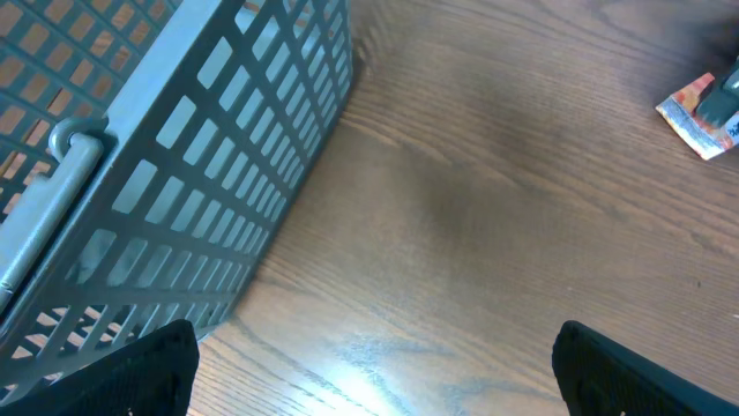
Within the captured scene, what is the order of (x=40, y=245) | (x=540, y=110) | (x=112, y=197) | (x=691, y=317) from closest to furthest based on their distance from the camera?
(x=40, y=245) < (x=112, y=197) < (x=691, y=317) < (x=540, y=110)

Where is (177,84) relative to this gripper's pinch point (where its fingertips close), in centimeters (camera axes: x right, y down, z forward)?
(-7.9, -8.5, 5.8)

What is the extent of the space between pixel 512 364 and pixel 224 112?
0.323 metres

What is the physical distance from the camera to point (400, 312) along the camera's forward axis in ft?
1.220

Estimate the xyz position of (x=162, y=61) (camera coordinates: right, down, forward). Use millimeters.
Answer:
(-81, -57, 144)

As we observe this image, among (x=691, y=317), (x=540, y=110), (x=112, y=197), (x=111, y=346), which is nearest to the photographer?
(x=112, y=197)

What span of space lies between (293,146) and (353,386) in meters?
0.232

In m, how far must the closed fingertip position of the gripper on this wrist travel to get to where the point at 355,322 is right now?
0.290

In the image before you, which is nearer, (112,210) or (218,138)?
(112,210)

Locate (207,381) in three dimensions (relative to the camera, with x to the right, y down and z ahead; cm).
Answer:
(-16.6, 17.4, 37.5)

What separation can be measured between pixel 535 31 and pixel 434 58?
12.2 centimetres

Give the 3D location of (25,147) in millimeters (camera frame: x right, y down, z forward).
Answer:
(-337, -59, 361)

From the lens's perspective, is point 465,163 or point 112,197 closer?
point 112,197

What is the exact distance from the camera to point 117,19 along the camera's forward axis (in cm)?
40.4

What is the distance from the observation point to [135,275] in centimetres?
19.7

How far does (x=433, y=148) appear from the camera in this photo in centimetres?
41.4

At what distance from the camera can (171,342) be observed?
0.090 m

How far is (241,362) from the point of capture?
0.376 meters

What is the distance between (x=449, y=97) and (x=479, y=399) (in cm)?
31.4

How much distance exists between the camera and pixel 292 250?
400mm

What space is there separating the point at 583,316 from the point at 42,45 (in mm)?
561

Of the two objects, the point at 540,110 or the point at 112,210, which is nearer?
the point at 112,210

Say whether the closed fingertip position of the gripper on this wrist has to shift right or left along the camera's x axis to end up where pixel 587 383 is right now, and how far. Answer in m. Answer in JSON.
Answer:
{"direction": "right", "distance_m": 0.048}

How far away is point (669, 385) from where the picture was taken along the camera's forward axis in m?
0.062

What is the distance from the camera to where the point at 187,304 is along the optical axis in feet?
0.876

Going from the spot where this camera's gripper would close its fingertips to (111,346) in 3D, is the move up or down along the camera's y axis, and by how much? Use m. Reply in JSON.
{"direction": "down", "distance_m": 0.042}

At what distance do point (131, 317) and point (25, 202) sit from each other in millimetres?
109
